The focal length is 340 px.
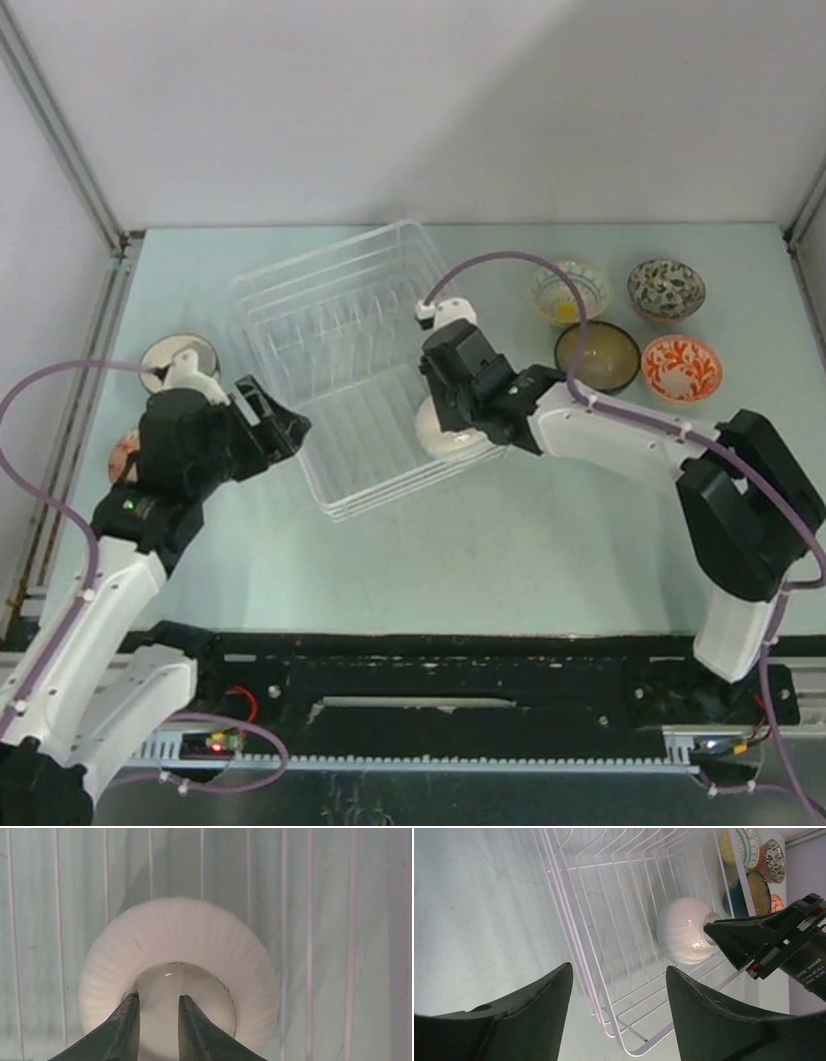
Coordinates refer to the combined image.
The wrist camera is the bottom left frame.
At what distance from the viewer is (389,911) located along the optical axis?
254 mm

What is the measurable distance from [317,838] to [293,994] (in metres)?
0.110

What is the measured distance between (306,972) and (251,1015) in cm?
9.3

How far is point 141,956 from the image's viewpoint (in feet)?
0.493

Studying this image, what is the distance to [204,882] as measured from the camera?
239 millimetres

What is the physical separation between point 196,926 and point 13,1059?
0.175 meters

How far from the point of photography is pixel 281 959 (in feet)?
0.804

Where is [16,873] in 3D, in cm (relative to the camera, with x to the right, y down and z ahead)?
(-13.3, -5.0, 22.3)

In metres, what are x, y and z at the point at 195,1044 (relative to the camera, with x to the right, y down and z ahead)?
(-0.003, 0.027, 0.091)

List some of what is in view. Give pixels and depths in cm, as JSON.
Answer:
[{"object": "bowl", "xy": [179, 943], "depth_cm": 15.4}]

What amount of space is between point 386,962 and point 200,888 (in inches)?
5.58

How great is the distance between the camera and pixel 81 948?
22.9cm

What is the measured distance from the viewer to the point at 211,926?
6.48 inches

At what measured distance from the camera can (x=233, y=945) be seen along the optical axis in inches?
6.62

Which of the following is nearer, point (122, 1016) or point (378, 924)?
point (122, 1016)

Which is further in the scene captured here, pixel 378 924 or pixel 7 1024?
pixel 378 924

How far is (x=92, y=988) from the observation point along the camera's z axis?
151 millimetres

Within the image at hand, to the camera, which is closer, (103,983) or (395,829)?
(103,983)
